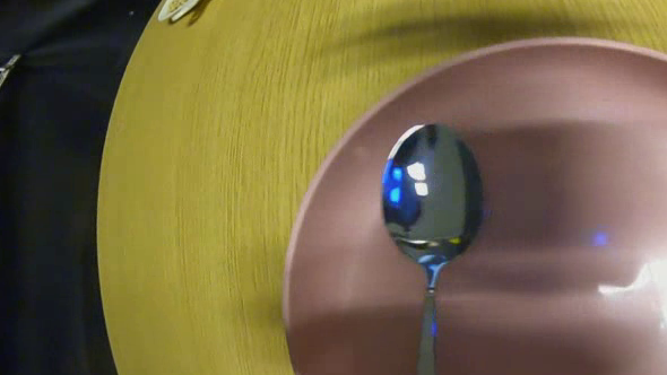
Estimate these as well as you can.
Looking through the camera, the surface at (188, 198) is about 25.5 centimetres away.
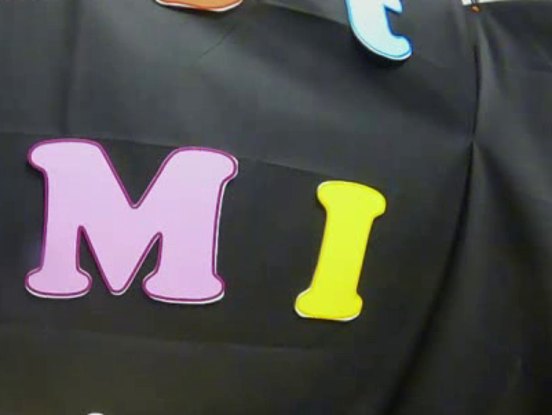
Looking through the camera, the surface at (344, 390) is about 92.9 centimetres away.
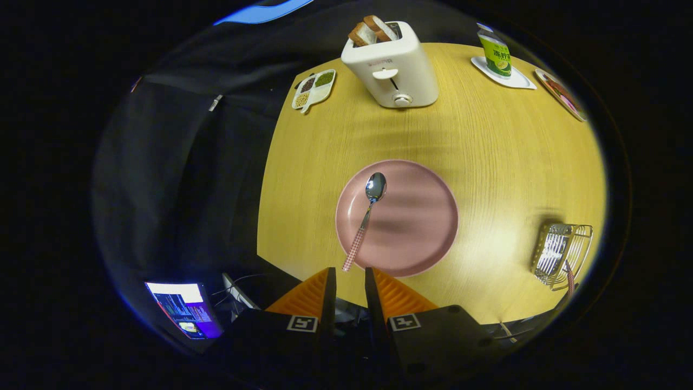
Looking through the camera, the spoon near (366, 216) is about 31.2 centimetres away.
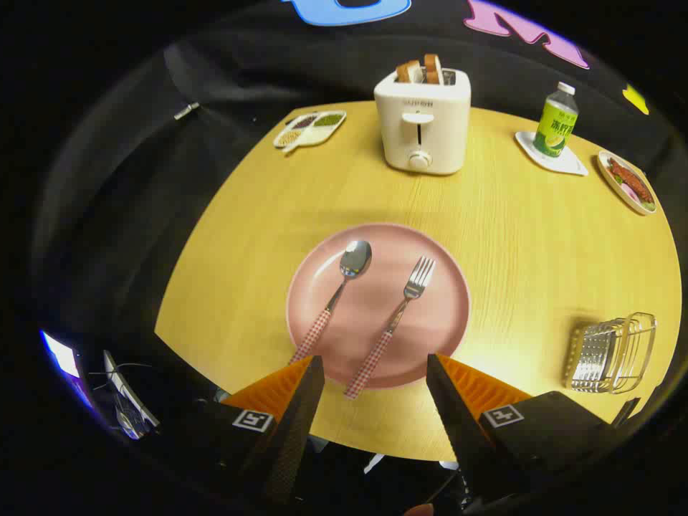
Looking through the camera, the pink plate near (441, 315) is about 23.0 centimetres away.
